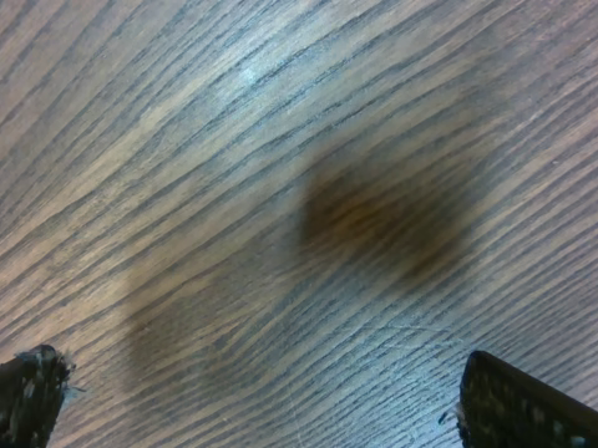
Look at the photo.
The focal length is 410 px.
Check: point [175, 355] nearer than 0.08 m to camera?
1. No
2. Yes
1
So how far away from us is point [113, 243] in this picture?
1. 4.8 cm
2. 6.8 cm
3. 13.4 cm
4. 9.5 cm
3
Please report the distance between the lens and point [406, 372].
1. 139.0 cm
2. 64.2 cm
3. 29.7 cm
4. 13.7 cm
4
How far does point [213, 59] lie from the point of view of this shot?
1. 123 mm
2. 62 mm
1
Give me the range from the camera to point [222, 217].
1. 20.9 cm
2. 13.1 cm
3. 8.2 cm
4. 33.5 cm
2
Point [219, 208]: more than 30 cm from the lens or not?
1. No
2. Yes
1
